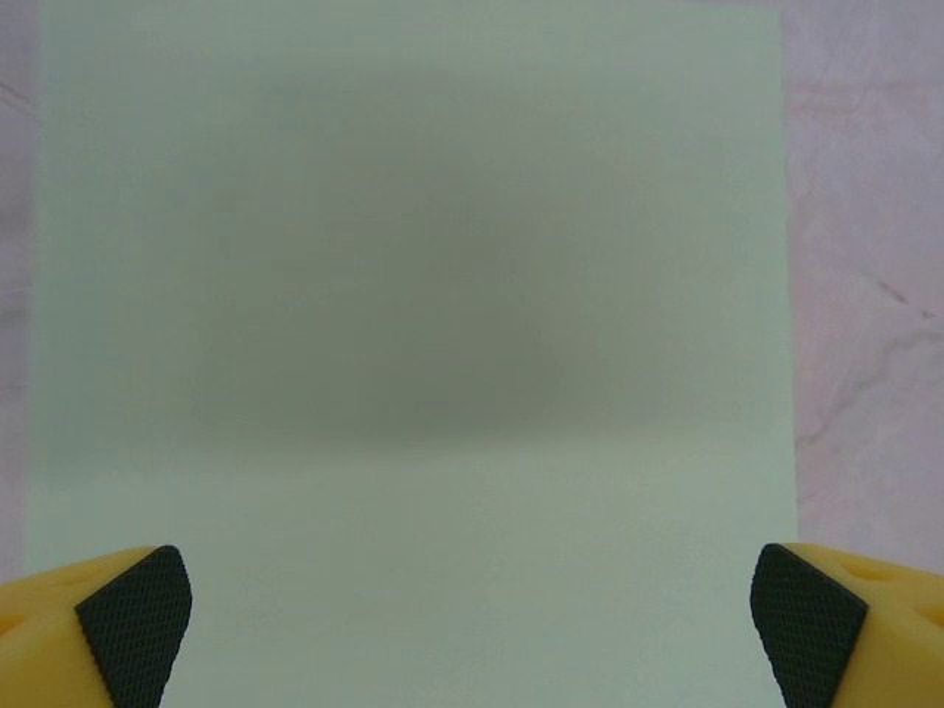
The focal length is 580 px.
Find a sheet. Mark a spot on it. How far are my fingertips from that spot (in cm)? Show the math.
Where the fingertips would meet: pixel (468, 575), depth ≈ 9.3 cm
Sheet: pixel (413, 295), depth ≈ 14.4 cm
Ahead = object depth - fingertip depth = 14.4 - 9.3 = 5.1 cm
Right of the fingertips ≈ -1.3 cm
Down from the fingertips ≈ -5.0 cm
Distance = √(ahead² + right² + down²) = √(5.1² + (-1.3)² + (-5.0)²) = 7.3 cm
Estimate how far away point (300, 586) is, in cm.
13.8
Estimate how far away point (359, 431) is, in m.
0.142
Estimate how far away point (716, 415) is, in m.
0.151
